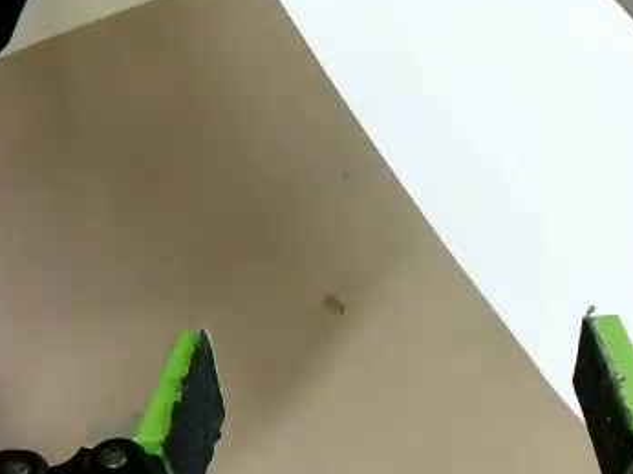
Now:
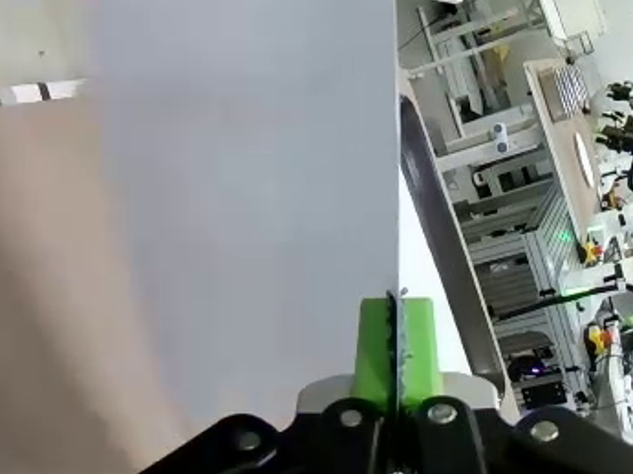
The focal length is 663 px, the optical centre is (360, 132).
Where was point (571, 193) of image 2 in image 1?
out of view
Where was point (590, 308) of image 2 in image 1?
out of view
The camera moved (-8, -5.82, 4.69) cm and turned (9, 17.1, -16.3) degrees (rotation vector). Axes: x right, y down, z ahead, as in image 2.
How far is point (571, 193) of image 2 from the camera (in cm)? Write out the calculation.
Match in image 1: out of view, so can't triangulate
Estimated depth ~ 204.6 cm
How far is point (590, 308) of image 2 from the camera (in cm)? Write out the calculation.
Match in image 1: out of view, so can't triangulate
Estimated depth ~ 225.6 cm
